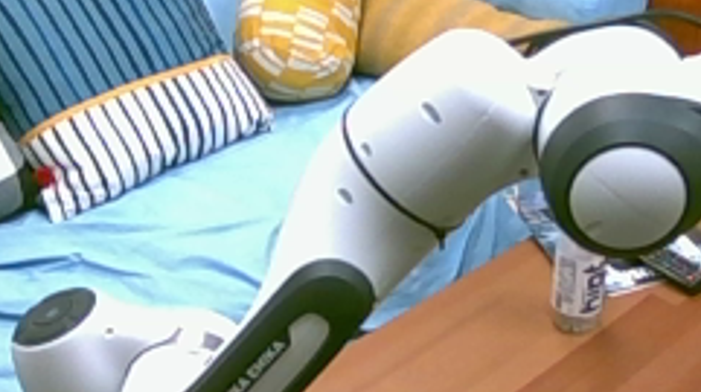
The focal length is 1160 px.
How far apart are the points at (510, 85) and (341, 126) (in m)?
0.123
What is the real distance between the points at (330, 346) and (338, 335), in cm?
1.1
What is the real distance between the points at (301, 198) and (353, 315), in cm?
9.1
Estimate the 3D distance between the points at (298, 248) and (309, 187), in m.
0.045
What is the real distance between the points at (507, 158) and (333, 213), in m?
0.123
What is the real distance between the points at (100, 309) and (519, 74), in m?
0.365
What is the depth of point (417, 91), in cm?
75.4
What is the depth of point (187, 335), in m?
0.883
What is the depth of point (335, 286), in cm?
76.7
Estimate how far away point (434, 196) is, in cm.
77.4
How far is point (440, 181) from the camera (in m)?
0.767
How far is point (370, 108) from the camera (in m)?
0.774
